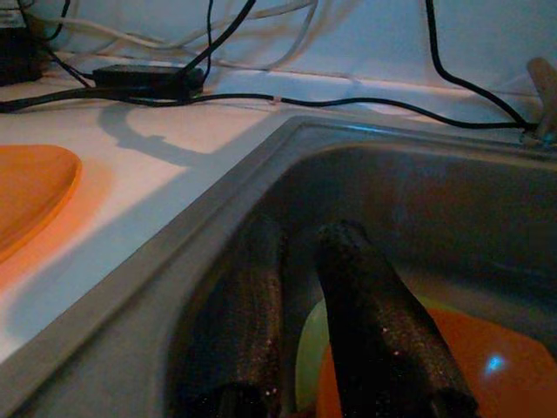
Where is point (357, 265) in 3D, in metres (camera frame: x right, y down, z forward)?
(0.017, 0.013, 0.075)

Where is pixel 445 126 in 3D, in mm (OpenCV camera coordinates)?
(186, -86, 386)

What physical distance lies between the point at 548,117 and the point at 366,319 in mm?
358

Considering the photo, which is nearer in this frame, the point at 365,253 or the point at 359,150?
the point at 365,253

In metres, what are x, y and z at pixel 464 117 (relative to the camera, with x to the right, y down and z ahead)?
(0.208, -0.096, 0.386)

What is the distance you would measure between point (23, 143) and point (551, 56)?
51.3cm

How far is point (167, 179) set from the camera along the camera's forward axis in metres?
0.25

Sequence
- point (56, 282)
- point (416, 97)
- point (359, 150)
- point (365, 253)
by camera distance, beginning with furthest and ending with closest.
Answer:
1. point (416, 97)
2. point (359, 150)
3. point (56, 282)
4. point (365, 253)

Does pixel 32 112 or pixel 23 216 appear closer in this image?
pixel 23 216

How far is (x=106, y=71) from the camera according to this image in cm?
44.8

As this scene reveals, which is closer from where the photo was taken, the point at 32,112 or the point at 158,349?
the point at 158,349

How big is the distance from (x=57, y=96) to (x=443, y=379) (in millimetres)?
463

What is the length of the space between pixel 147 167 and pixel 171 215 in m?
0.08

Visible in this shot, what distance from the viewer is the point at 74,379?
11.4 centimetres

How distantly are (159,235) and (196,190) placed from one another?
0.197 ft

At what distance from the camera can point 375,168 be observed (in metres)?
0.35

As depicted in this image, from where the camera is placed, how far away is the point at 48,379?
0.372 feet

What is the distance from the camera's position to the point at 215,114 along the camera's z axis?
39.8cm

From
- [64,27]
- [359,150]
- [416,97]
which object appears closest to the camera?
[359,150]

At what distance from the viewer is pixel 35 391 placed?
0.11 m

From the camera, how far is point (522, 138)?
35.5 cm

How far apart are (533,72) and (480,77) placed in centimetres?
7.7

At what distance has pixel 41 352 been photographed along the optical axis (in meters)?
0.12
